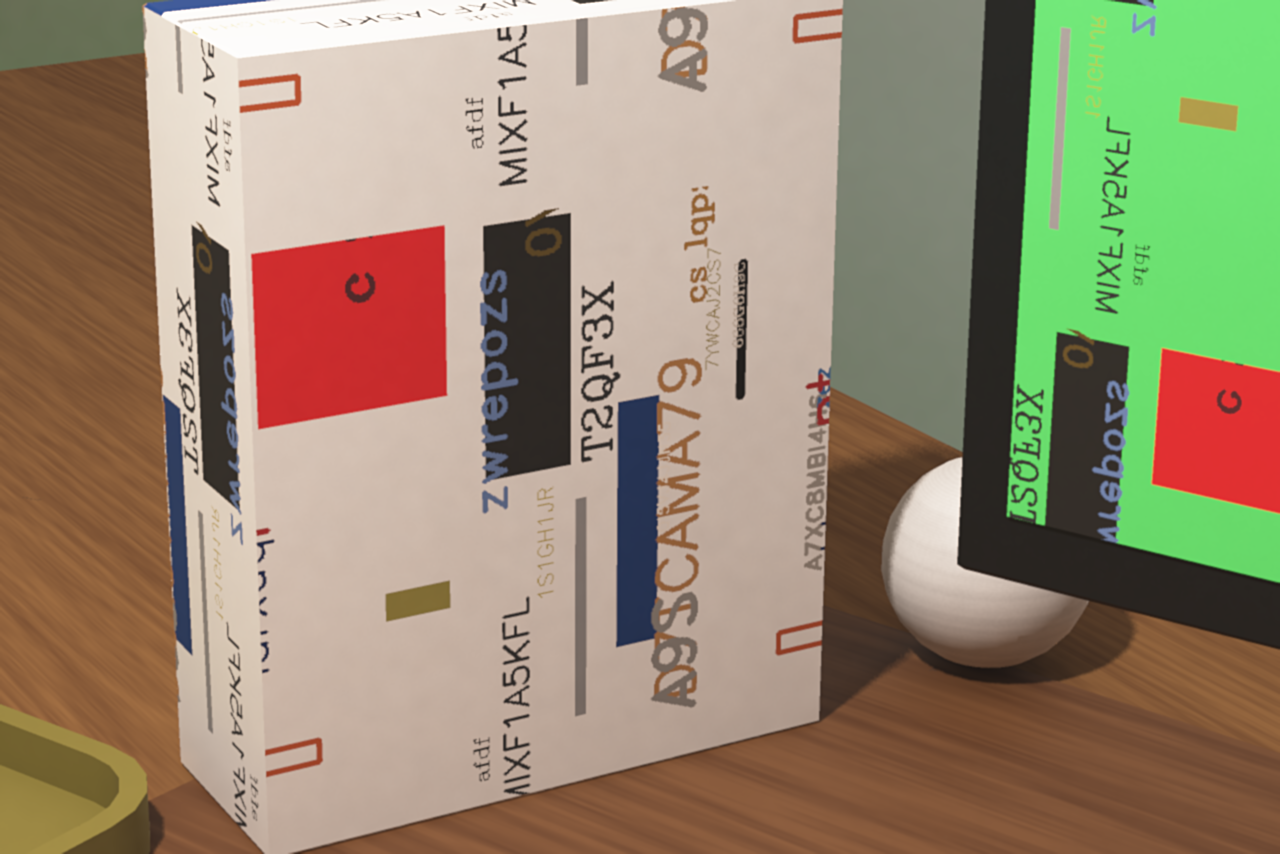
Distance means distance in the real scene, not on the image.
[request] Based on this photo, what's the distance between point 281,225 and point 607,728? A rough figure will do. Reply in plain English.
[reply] 162mm or so.
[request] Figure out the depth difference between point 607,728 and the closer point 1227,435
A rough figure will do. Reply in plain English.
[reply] It's 267mm deeper.
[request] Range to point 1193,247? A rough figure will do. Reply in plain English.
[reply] About 453mm.
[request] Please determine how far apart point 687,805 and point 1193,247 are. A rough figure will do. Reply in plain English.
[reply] Around 299mm.
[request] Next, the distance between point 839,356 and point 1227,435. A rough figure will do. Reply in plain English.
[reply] 950mm or so.
